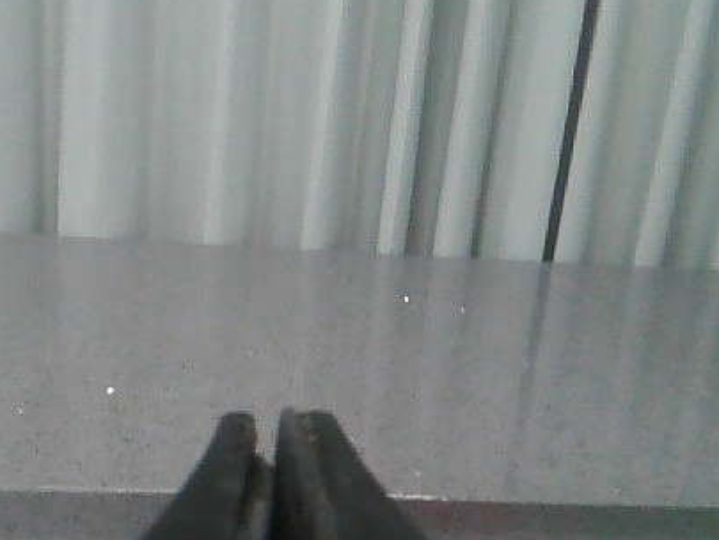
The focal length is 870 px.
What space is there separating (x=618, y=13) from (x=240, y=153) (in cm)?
53.7

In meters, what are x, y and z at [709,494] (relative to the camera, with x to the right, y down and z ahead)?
(0.245, 0.159, 0.643)

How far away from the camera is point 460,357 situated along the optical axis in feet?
2.805

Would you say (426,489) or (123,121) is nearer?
(426,489)

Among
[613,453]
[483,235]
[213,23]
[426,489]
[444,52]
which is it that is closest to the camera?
[426,489]

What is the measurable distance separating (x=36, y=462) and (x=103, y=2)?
25.49 inches

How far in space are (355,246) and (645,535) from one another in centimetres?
67.7

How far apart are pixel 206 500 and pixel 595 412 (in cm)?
71.1

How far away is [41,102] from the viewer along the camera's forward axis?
1.070 meters

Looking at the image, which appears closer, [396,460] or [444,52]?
[396,460]

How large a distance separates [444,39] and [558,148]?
0.219m

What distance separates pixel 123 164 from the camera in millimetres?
1106

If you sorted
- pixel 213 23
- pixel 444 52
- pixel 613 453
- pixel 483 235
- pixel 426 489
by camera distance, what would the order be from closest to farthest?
1. pixel 426 489
2. pixel 613 453
3. pixel 213 23
4. pixel 444 52
5. pixel 483 235

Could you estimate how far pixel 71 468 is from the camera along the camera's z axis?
576 millimetres

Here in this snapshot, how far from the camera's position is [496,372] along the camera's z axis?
829 mm

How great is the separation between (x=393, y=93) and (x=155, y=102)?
1.032 feet

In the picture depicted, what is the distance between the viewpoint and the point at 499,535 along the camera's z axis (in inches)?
24.09

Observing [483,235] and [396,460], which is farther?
[483,235]

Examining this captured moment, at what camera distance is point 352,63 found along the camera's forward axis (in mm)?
1137

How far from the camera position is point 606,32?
120.8 cm

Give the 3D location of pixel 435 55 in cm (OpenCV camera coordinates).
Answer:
(10.0, -28.4, 117.6)

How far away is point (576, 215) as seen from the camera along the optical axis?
1.270m

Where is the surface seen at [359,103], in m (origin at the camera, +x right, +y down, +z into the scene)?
(-0.001, -0.221, 1.168)
